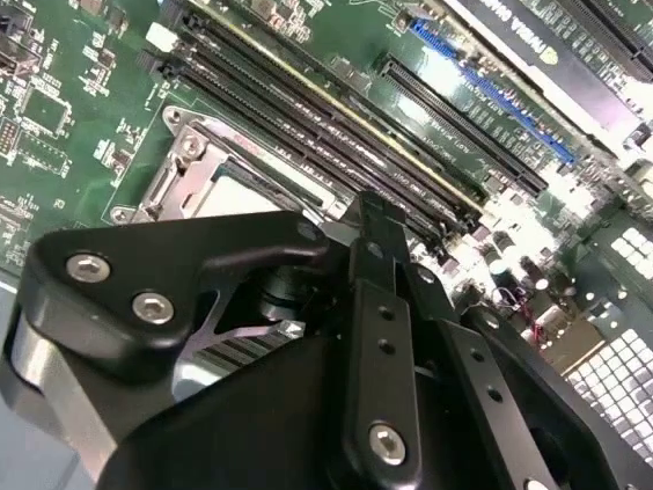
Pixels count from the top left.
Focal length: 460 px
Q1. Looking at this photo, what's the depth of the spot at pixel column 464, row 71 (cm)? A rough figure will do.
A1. Approximately 17 cm

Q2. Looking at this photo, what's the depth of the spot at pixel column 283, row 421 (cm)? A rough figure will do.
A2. Approximately 7 cm

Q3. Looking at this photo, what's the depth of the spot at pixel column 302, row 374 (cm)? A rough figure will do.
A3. Approximately 8 cm

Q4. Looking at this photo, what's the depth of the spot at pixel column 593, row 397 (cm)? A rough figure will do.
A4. Approximately 20 cm

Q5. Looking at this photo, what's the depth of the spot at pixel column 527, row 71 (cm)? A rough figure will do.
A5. Approximately 12 cm

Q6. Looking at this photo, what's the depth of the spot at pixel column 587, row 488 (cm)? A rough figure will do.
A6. Approximately 8 cm

